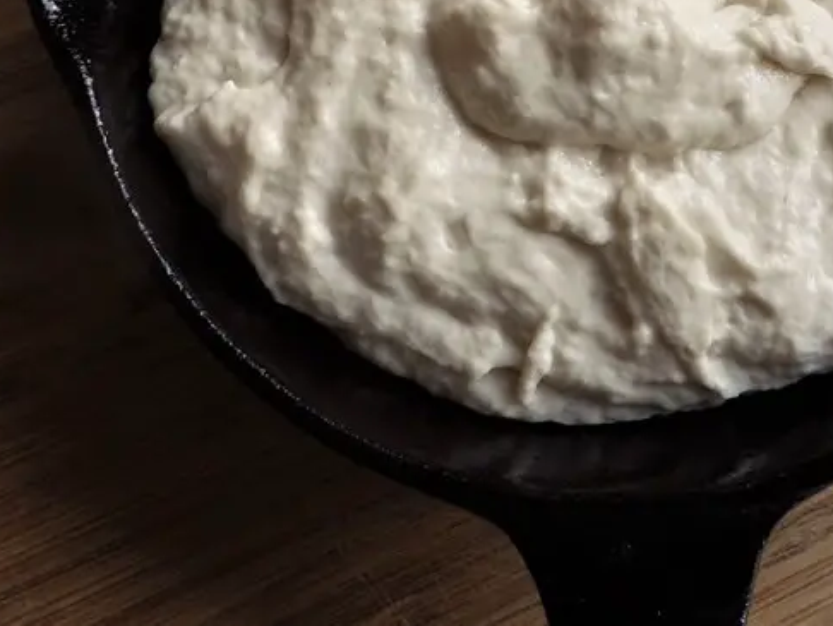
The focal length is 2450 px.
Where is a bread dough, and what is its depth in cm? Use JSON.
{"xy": [597, 21], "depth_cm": 42.4}
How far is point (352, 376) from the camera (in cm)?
44.5
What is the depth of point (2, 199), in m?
0.510
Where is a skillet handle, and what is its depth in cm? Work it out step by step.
Pixel: (645, 566)
Endpoints: (521, 556), (755, 566)
Size in pixels = √((755 − 521)² + (566 − 556)²) = 234 px
Actual size ≈ 4.1 cm
Distance from the camera = focal length × actual size / size in pixels = 2450 × 4.1 / 234 = 42.9 cm
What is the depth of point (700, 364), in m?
0.433
